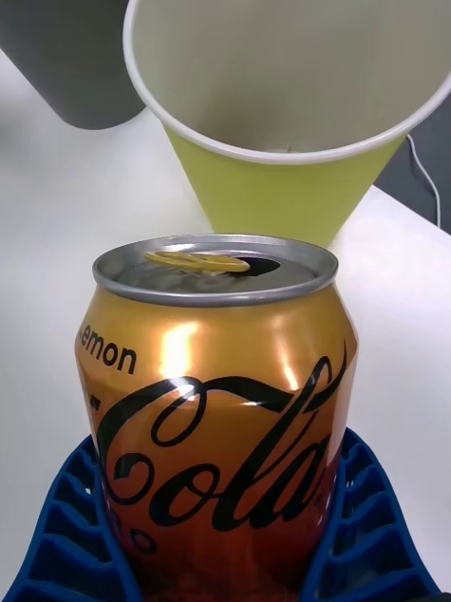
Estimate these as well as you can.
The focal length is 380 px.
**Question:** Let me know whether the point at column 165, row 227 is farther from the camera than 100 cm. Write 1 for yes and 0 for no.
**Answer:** 0

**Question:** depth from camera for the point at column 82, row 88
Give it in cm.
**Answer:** 42.7 cm

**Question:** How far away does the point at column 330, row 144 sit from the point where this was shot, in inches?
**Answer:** 15.8 in

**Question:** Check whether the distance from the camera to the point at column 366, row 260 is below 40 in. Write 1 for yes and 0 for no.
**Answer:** 1

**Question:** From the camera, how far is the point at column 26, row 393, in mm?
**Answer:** 396 mm

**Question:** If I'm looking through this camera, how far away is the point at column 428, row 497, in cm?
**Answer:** 34.4 cm

